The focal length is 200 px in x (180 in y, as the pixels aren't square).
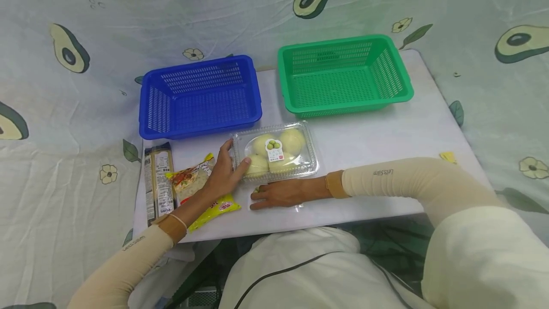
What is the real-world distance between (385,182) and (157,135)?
1.949 ft

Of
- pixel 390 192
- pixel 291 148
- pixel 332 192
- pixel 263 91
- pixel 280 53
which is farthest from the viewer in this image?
pixel 263 91

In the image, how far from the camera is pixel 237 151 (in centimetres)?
51.7

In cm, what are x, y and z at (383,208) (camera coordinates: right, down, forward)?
(30.2, 16.4, 53.8)

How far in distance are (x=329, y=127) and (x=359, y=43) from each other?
12.23 inches

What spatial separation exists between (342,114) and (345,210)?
0.32m

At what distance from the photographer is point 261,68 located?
70.0cm

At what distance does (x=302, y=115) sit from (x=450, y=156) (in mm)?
441

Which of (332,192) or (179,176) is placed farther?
(179,176)

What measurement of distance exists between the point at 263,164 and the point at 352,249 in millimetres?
363

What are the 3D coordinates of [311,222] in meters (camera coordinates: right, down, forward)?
(0.104, 0.208, 0.540)

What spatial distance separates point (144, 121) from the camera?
553 millimetres

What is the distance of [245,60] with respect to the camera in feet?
2.06

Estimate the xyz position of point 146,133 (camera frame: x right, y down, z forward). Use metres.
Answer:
(-0.355, -0.065, 0.548)

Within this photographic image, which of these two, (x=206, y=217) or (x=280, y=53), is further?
(x=280, y=53)

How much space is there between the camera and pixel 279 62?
59.0cm

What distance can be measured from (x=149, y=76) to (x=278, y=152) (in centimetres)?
48.9

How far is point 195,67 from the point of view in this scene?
25.05 inches

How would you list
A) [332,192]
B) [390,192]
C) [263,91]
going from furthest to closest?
[263,91] > [332,192] > [390,192]

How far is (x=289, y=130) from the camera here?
54.3 centimetres

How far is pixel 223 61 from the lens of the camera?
62.9 centimetres

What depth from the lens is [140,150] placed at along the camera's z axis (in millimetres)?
618

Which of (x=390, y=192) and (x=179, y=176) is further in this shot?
(x=179, y=176)
